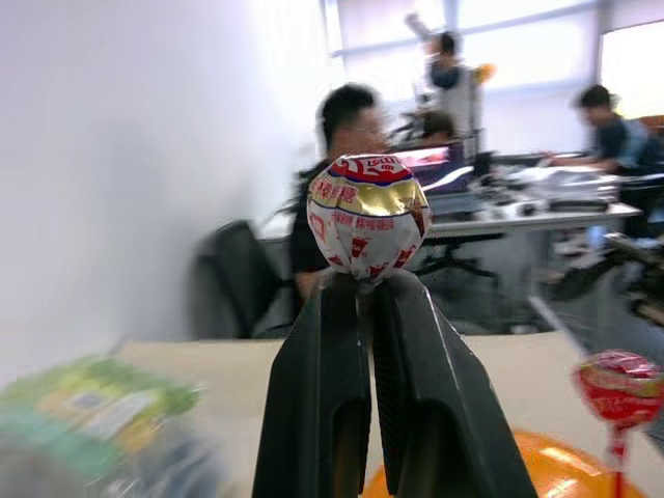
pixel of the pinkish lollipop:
(366, 215)
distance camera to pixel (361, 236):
8.2 centimeters.
